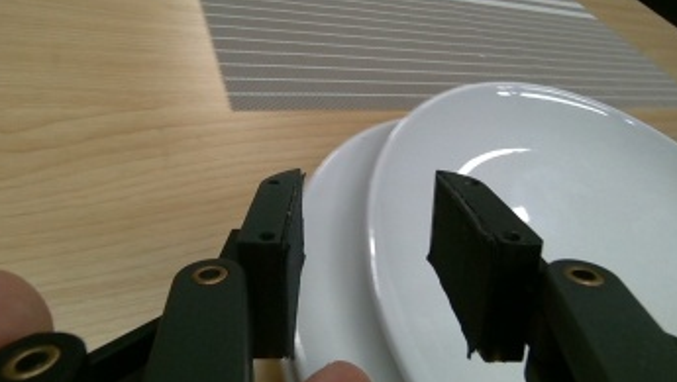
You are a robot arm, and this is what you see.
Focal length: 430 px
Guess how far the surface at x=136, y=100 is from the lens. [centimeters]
19.6 cm

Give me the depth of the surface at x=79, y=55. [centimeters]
20.3 cm

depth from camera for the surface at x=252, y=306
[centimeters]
7.5 cm

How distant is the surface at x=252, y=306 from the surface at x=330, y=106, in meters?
0.174 m

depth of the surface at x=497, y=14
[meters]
0.402 m

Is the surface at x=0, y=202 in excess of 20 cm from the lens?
no

